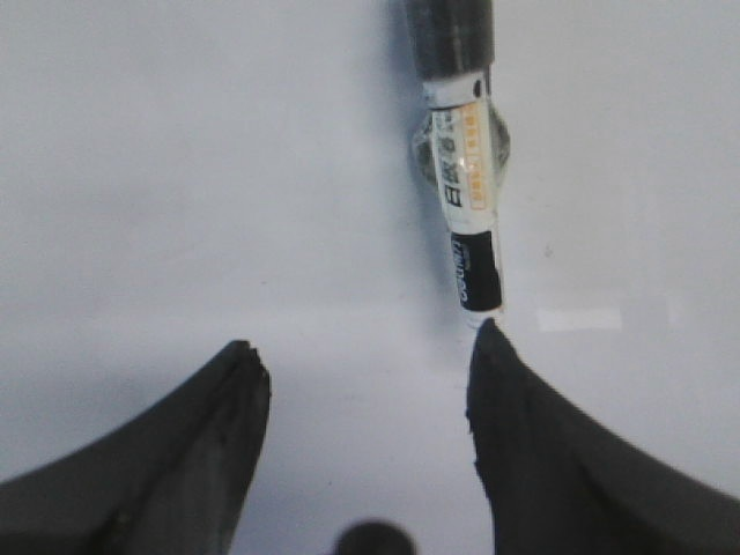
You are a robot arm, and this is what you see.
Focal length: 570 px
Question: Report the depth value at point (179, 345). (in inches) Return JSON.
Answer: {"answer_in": 9.0}

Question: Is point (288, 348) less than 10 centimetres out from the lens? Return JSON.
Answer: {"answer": false}

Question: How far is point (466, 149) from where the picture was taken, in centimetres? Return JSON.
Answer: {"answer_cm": 16.1}

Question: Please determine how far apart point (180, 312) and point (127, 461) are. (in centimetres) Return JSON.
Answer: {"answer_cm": 15.3}

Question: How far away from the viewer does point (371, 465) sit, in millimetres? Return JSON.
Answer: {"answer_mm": 263}

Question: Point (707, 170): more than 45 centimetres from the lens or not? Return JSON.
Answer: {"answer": false}

